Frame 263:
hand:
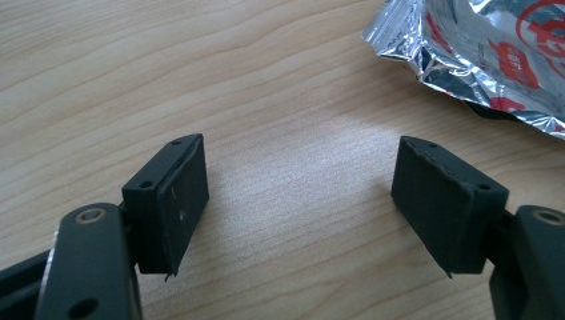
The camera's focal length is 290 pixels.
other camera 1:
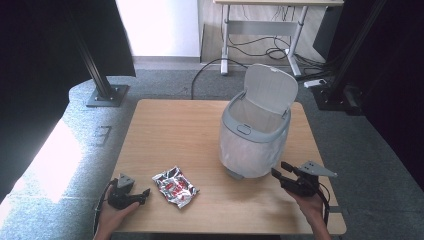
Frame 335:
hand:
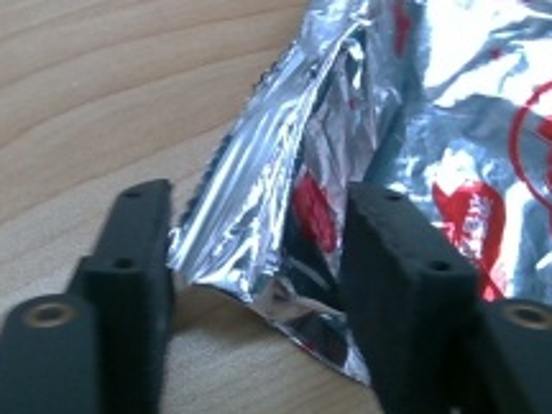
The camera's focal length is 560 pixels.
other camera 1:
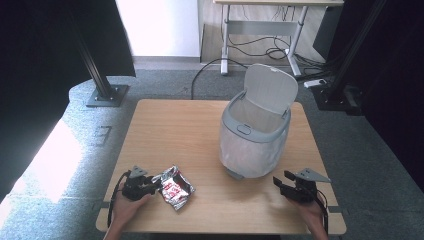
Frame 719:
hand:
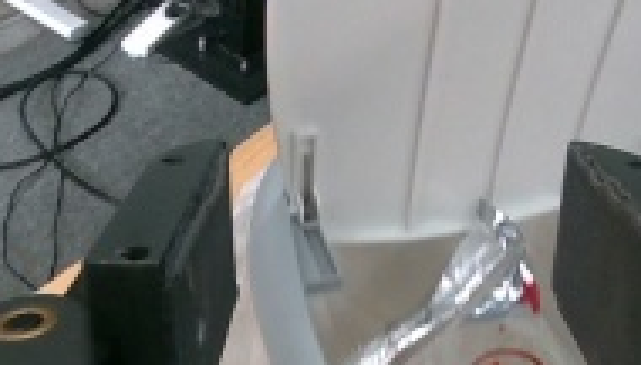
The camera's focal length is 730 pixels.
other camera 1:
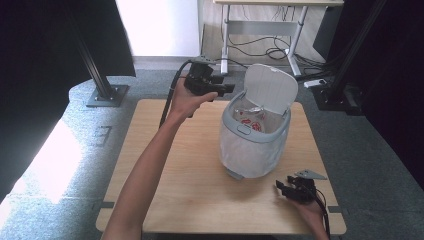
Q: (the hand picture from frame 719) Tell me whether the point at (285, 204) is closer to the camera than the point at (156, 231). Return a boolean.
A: False
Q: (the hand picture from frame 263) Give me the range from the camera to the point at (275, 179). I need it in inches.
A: The point at (275, 179) appears at a camera distance of 4.4 in.
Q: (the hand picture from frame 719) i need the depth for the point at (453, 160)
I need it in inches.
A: Along the camera's viewing axis, the point at (453, 160) is 9.6 in out.
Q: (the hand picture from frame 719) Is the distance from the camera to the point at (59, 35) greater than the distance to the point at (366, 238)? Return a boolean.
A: True
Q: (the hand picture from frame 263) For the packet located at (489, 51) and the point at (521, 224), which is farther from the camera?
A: For the packet located at (489, 51) versus the point at (521, 224), the deeper object is the packet located at (489, 51).
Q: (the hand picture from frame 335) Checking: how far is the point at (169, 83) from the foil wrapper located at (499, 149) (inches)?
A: The distance of the point at (169, 83) from the foil wrapper located at (499, 149) is about 3.0 in.
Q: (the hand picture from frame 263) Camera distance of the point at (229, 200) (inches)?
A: The estimated depth of the point at (229, 200) from the camera is 4.3 in.
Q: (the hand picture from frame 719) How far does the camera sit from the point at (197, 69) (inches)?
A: The depth of the point at (197, 69) is 66.2 in.
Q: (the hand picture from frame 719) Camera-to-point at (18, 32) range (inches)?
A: The depth of the point at (18, 32) is 69.2 in.
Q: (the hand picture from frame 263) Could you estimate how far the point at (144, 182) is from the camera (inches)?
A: Looking through the camera, the point at (144, 182) is about 2.7 in away.
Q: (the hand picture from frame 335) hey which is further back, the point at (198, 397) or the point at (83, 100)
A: Out of the point at (198, 397) and the point at (83, 100), the one further from the camera is the point at (83, 100).
